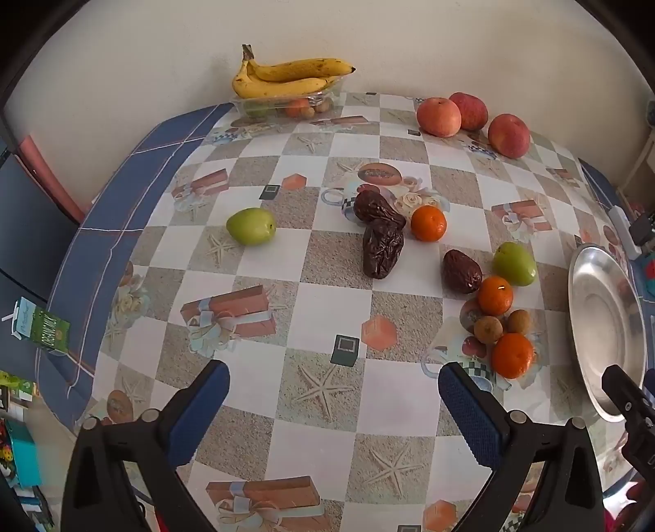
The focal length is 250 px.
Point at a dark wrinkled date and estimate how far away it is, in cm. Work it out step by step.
Location: (383, 237)
Endpoints: (371, 277), (389, 221)
Apparent size = √((389 − 371)² + (277 − 221)²) = 59 px
True size ≈ 5.1 cm
Depth = focal length × true size / apparent size = 250 × 5.1 / 59 = 21.6 cm
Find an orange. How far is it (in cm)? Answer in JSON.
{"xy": [428, 220], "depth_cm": 21.0}
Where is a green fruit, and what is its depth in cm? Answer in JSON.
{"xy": [251, 226], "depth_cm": 21.5}
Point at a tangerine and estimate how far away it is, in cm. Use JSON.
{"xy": [494, 294], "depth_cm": 17.9}
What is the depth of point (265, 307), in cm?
21.3
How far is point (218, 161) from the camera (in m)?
0.307
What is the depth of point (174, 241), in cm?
25.3
